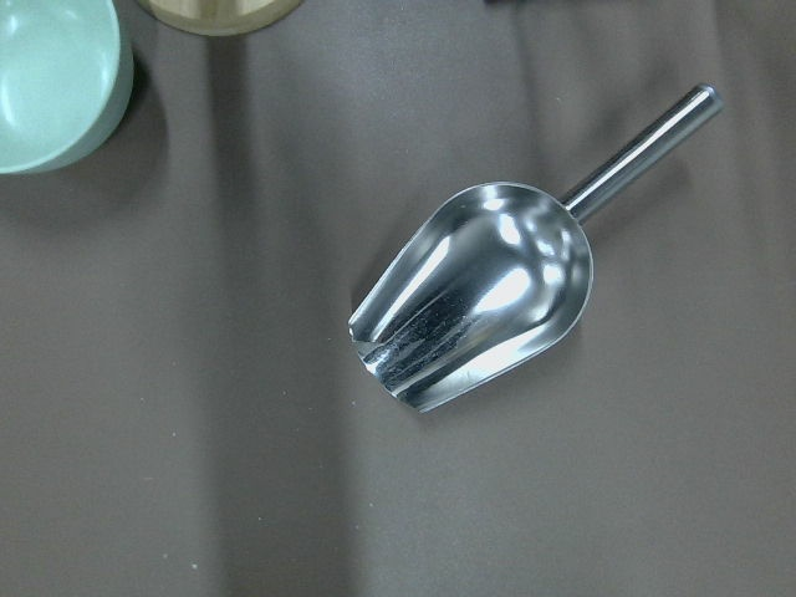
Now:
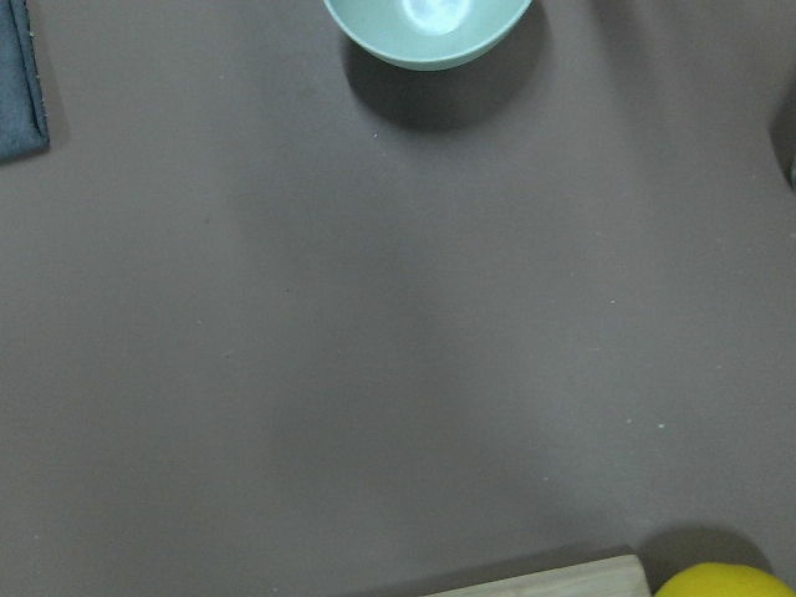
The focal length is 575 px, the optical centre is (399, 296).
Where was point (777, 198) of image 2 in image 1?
[346, 365]
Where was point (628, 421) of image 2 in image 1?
[165, 555]
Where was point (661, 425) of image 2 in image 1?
[194, 566]
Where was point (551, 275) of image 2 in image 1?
[121, 395]
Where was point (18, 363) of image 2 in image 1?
out of view
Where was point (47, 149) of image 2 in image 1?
out of view
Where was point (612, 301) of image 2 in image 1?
[174, 434]
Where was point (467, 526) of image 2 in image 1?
out of view
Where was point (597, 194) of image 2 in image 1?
[181, 324]
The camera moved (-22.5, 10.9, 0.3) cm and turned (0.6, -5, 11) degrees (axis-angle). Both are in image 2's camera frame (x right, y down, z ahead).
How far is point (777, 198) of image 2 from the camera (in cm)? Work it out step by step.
Match in image 1: (346, 365)
Lens distortion: small
Without the rotation = (346, 365) rotated by (-0.6, 5, -11) degrees = (411, 375)
Disparity in x = 411 - 777 = -366 px
Pixels from centre = 411 - 399 = 12 px
Depth = (focal length · move right - pixels from centre · move ahead) / disparity = (575 · (-22.5) - 12 · 0.3) / (-366) = (-12937.5 - 3.6) / (-366) = -12941.1 / (-366) = 35.4 cm
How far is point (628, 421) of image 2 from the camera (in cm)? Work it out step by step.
Match in image 1: (165, 555)
Lens distortion: small
Without the rotation = (165, 555) rotated by (-0.6, 5, -11) degrees = (273, 589)
Disparity in x = 273 - 628 = -355 px
Pixels from centre = 273 - 399 = -126 px
Depth = (focal length · move right - pixels from centre · move ahead) / disparity = (575 · (-22.5) - (-126) · 0.3) / (-355) = (-12937.5 - (-37.8)) / (-355) = -12899.7 / (-355) = 36.3 cm
